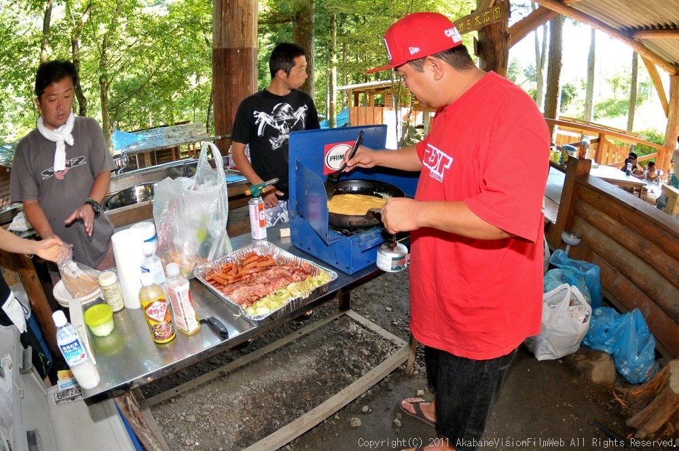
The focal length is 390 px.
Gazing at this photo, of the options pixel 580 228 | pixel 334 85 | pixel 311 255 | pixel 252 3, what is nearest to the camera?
pixel 311 255

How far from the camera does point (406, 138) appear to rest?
939 centimetres

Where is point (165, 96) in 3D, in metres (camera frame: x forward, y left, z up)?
(12.08, 5.40, 4.01)

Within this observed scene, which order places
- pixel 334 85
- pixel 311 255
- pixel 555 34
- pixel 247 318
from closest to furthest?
pixel 247 318 → pixel 311 255 → pixel 555 34 → pixel 334 85

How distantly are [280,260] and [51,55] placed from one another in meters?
12.5

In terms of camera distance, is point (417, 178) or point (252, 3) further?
point (252, 3)

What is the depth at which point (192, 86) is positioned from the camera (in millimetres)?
12266

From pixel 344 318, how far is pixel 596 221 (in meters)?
2.55

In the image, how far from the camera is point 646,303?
3141mm

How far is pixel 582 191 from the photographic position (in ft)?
12.5

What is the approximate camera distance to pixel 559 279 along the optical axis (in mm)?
3436

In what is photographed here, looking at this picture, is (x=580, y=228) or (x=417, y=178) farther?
(x=580, y=228)

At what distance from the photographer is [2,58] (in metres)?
10.3

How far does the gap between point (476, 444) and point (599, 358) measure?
5.62 feet

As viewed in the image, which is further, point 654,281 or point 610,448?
point 654,281

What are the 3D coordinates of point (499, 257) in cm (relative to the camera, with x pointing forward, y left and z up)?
(160, -66, -13)

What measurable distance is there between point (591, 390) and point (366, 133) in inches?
103

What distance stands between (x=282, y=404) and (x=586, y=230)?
10.7ft

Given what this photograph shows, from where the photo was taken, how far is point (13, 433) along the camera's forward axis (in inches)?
47.9

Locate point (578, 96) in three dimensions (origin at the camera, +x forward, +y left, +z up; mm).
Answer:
(32906, -20222, 10871)

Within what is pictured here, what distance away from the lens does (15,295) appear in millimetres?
3061

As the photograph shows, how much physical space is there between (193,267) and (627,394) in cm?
324

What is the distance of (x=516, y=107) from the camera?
1.36 metres
